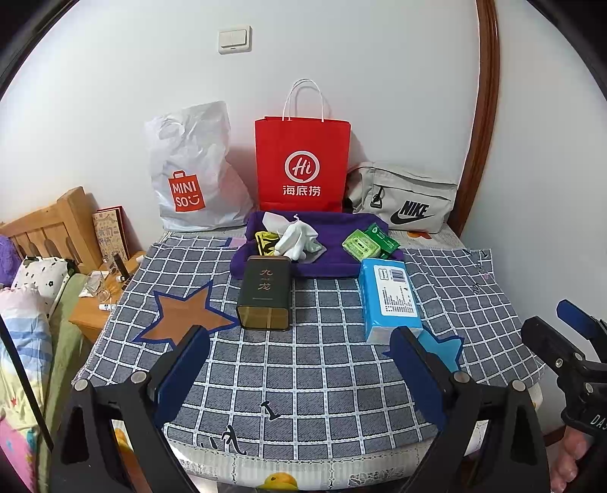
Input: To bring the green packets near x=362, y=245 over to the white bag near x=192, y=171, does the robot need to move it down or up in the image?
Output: up
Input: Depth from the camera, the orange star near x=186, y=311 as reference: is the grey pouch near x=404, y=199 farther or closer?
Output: farther
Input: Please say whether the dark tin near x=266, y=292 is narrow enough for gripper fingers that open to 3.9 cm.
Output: No
